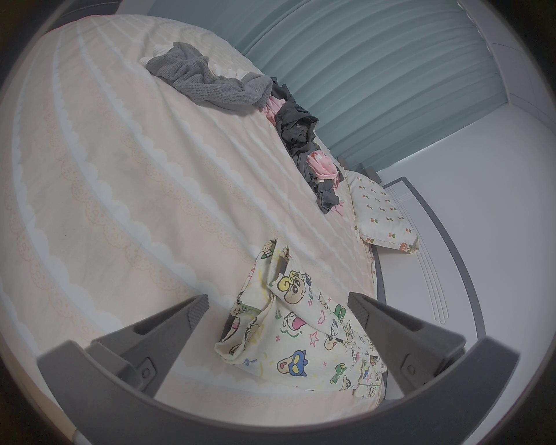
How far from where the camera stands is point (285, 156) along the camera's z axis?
392 mm

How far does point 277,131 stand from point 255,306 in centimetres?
45.7

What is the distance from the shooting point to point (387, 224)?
2.180 ft

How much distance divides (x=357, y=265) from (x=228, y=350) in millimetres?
538

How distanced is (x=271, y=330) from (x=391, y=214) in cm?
91.4

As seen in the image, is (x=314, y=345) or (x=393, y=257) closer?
(x=314, y=345)

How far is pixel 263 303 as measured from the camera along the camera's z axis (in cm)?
15.4

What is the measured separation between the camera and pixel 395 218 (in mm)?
714

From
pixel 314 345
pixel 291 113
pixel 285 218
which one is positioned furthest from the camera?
pixel 291 113

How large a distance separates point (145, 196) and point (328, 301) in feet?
1.084

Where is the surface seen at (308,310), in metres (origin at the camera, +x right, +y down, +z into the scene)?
(0.039, 0.111, 0.171)

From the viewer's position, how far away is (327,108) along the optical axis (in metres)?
1.077

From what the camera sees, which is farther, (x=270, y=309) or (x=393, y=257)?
(x=393, y=257)

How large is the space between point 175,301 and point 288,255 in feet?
0.435

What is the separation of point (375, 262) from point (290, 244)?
0.780 meters

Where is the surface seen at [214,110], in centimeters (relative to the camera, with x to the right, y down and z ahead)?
(-12.5, -22.3, 24.3)

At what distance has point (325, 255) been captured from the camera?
1.108ft

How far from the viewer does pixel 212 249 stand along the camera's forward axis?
157 mm

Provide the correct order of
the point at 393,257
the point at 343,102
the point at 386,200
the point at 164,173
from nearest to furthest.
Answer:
1. the point at 164,173
2. the point at 393,257
3. the point at 386,200
4. the point at 343,102

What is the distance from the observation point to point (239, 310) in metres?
0.145

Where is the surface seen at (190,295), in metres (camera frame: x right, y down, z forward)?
(-0.081, 0.068, 0.121)

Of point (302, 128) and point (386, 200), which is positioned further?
point (386, 200)

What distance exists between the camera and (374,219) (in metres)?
0.667
